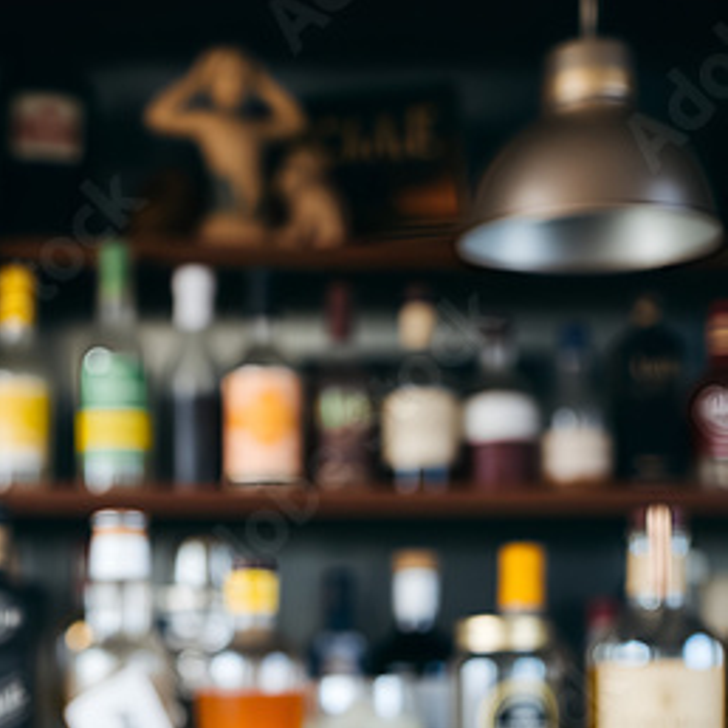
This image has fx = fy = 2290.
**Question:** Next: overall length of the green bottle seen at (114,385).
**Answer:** 0.8 feet

